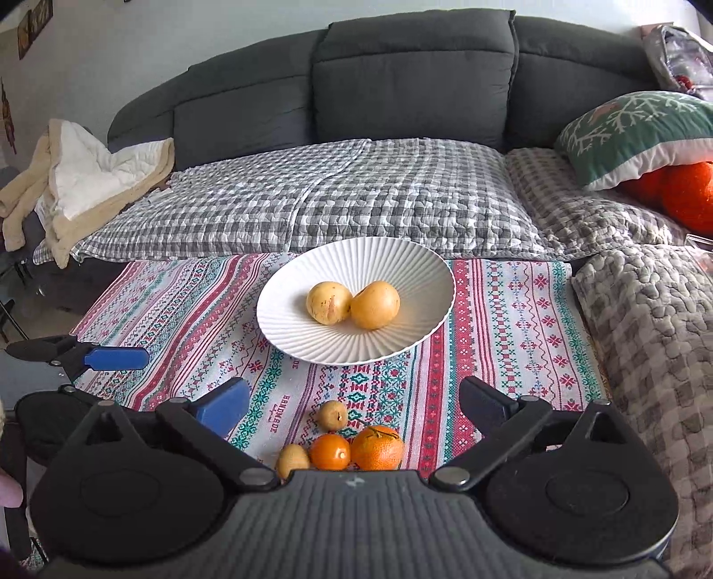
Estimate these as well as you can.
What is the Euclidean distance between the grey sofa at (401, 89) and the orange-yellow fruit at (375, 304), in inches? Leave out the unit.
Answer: 27.7
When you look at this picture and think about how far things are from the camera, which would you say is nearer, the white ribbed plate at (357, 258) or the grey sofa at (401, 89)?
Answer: white ribbed plate
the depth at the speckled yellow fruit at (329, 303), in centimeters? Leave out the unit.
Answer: 33.6
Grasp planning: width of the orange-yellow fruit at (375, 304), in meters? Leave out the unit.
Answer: 0.053
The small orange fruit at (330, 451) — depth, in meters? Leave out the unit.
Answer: 0.222
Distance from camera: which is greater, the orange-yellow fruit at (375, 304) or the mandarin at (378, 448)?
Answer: orange-yellow fruit
